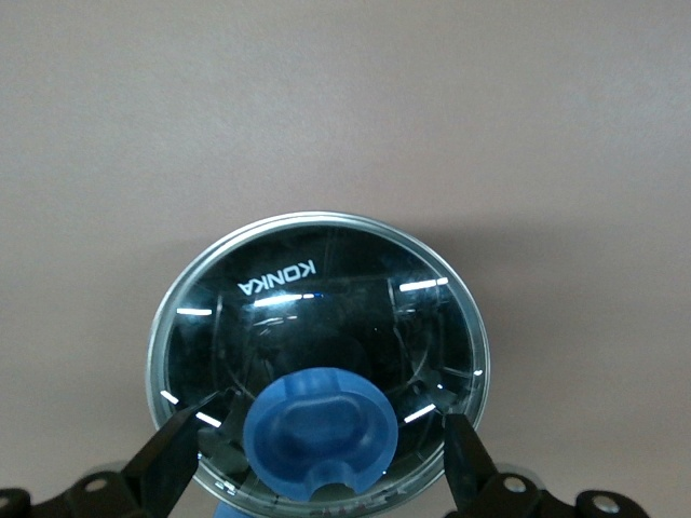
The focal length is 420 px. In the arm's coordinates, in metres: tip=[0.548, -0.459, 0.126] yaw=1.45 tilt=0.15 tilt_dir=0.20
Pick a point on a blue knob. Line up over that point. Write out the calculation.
Blue knob: at (317, 430)
Going straight down, the gripper lands at: (322, 418)
Error right in the picture ≈ -0.001 m
Error up in the picture ≈ -0.005 m
Picture right, in the arm's axes = (cos(yaw), sin(yaw)) = (cos(1.45), sin(1.45)) = (0.121, 0.993)
Picture up, in the arm's axes = (-sin(yaw), cos(yaw)) = (-0.993, 0.121)
Move = error right · picture right + error up · picture up = -0.001 · (0.121, 0.993) + (-0.005) · (-0.993, 0.121) = (0.005, -0.002) m
Goal = tip + move = (0.548, -0.459) + (0.005, -0.002) = (0.553, -0.461) m
Distance to move = √(0.005² + (-0.002)²) = 0.005 m
Lined up before moving (within 0.02 m)? 0.005 < 0.02, so yes
